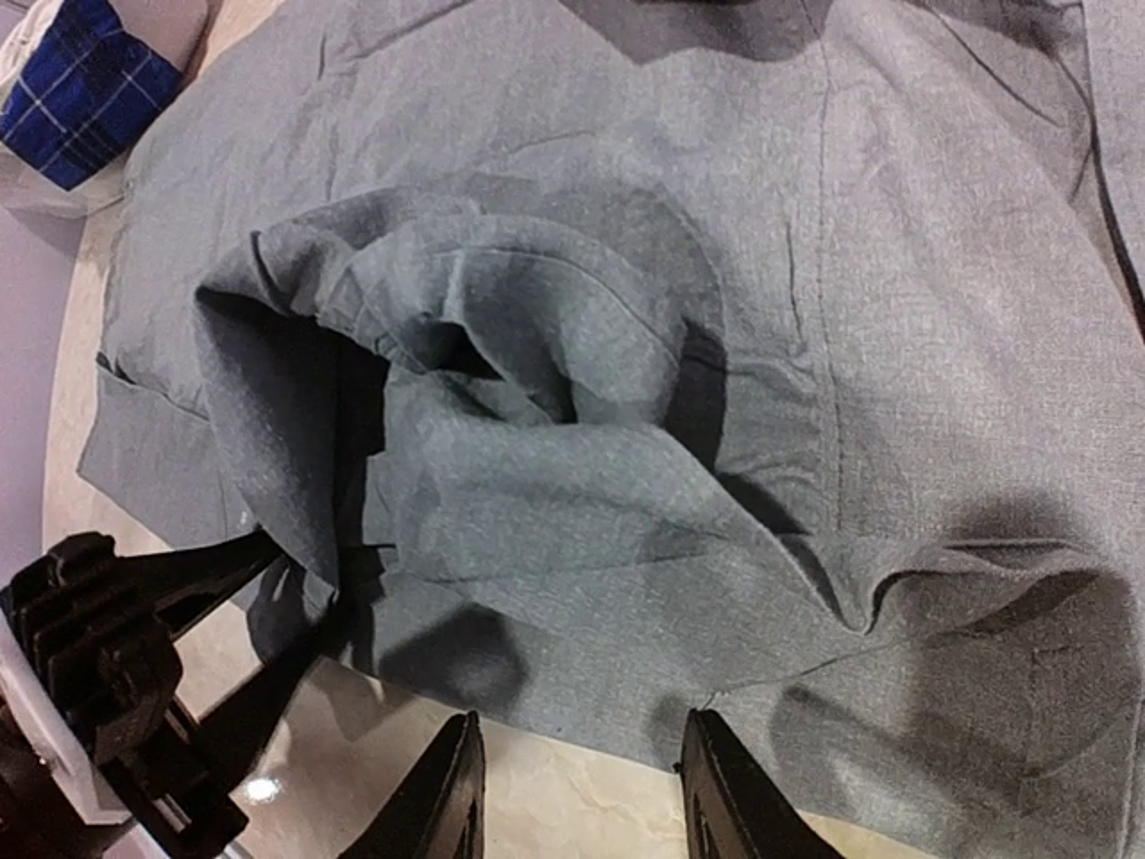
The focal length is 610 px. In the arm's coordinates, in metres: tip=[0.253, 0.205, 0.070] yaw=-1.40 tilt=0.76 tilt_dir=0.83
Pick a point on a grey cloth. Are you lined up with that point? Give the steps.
Grey cloth: pixel (442, 349)
Where the gripper would land if it went straight down: (684, 674)
Offset right in the picture ≈ -0.050 m
Offset up in the picture ≈ 0.080 m
Picture right, in the arm's axes = (cos(yaw), sin(yaw)) = (cos(-1.40), sin(-1.40)) = (0.170, -0.985)
Picture up, in the arm's axes = (-sin(yaw), cos(yaw)) = (0.985, 0.170)
Move = offset right × picture right + offset up × picture up = -0.050 × (0.170, -0.985) + 0.080 × (0.985, 0.170) = (0.070, 0.063) m
Goal = tip + move = (0.253, 0.205) + (0.070, 0.063) = (0.323, 0.268) m
Distance to move = √(0.070² + 0.063²) = 0.094 m
Lined up (within 0.02 m)? 0.094 ≥ 0.02, so no
